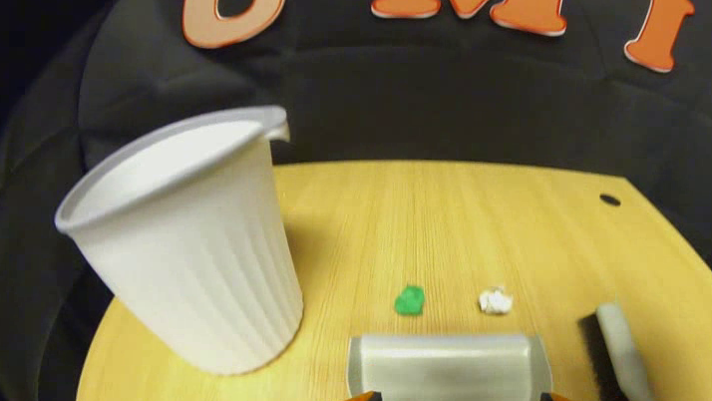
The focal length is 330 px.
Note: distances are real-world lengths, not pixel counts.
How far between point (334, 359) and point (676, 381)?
42.5 centimetres

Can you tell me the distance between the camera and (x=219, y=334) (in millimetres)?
254

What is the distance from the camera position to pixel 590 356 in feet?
0.819

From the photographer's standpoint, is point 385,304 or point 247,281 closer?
point 247,281

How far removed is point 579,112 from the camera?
51.3 centimetres

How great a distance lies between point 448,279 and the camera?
399mm

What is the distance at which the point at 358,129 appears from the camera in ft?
2.079

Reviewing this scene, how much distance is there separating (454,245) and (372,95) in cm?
35.1

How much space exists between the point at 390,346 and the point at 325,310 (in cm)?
10.2

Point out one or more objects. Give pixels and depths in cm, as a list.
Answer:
- desk (457, 213): 53.6 cm

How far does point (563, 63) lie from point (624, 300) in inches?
19.48

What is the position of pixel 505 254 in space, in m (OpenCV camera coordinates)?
(0.223, 0.089, 0.434)

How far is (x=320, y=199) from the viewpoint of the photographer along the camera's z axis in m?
0.616

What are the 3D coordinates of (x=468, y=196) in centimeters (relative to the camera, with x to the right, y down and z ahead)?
(21.1, -1.3, 58.3)

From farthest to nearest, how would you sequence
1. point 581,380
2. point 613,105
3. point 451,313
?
point 613,105 → point 451,313 → point 581,380

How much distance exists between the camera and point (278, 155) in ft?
2.277

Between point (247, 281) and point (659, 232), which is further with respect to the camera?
point (659, 232)

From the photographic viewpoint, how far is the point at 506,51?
0.472m
